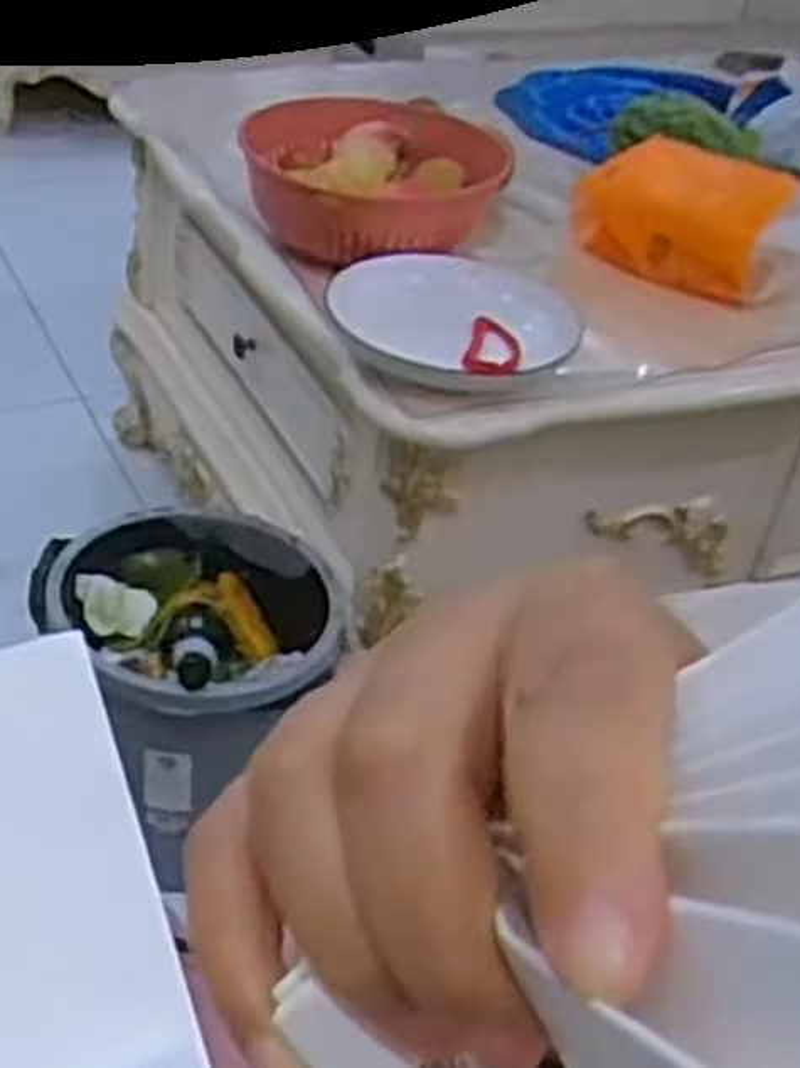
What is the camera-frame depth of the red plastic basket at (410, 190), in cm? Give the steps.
Edge pixels: (249, 191), (515, 154)
Real size parallel to the image plane ≈ 26.1 cm
Size in pixels = sqrt((515 - 249)^2 + (191 - 154)^2) = 269 px
Focal length ≈ 1340 px
Distance = focal length * real size / size in pixels = 1340 * 26.1 / 269 = 130.0 cm
